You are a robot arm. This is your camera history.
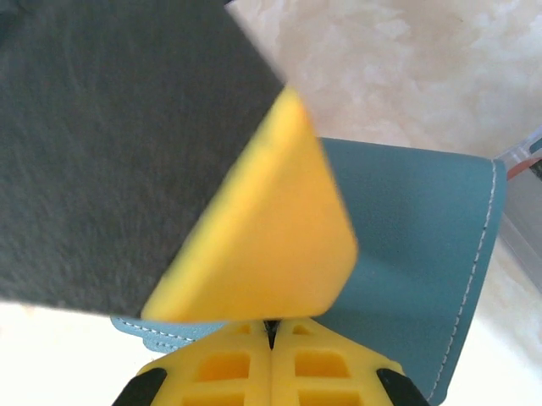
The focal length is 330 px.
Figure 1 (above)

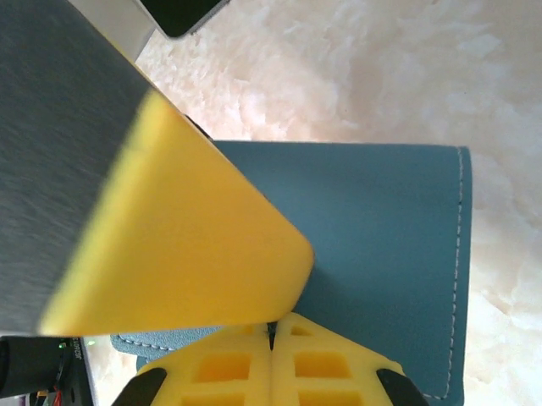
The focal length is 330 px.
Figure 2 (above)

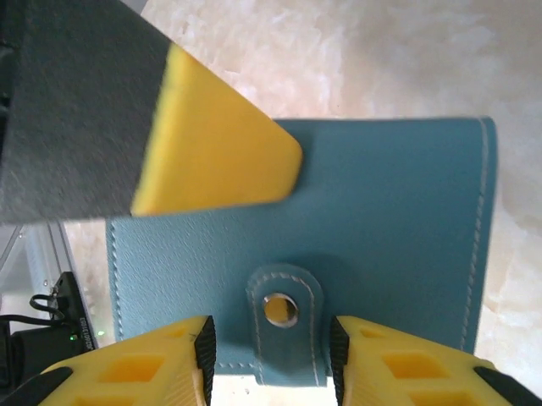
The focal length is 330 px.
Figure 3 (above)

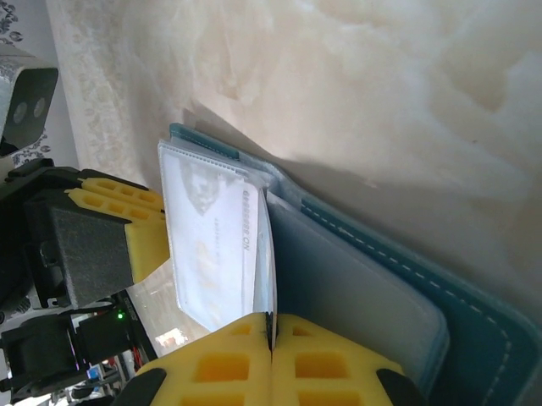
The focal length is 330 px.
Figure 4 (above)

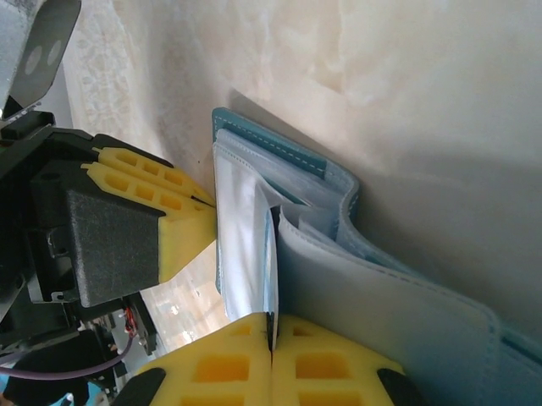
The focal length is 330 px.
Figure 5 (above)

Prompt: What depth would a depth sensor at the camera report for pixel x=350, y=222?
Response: Looks like 3.3 inches.

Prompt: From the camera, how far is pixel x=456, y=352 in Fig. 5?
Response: It's roughly 2.4 inches from the lens.

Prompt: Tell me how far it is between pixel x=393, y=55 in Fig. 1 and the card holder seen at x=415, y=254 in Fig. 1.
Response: Somewhere around 6.9 inches.

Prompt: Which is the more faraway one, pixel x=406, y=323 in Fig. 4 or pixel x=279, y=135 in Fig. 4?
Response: Pixel x=279, y=135 in Fig. 4.

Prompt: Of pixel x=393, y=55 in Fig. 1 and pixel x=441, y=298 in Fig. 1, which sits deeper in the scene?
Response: Pixel x=393, y=55 in Fig. 1 is deeper.

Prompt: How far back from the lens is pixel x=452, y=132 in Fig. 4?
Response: That's 2.5 inches.

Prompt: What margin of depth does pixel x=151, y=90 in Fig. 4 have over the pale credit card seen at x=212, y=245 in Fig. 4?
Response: 2.1 inches more distance.

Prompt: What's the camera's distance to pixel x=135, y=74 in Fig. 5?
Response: Roughly 8.8 inches from the viewpoint.

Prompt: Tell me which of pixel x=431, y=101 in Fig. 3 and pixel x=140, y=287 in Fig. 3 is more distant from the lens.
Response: Pixel x=431, y=101 in Fig. 3 is further.

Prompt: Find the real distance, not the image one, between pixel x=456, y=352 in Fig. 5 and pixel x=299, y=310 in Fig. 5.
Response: Around 1.5 inches, point to point.

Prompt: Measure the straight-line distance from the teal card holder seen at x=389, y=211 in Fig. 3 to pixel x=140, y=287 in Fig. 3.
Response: Around 2.9 inches.

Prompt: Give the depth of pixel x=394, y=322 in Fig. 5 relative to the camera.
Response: 2.7 inches from the camera.

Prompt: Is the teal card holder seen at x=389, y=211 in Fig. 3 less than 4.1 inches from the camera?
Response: yes

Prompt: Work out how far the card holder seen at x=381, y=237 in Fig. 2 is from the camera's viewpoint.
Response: It's 3.8 inches away.

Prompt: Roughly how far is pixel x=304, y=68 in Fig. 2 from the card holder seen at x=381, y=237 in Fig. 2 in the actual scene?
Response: Somewhere around 8.3 inches.

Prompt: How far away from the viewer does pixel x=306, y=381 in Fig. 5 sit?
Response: 2.3 inches, roughly.

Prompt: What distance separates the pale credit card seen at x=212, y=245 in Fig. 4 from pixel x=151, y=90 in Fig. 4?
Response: The distance is about 4.3 inches.

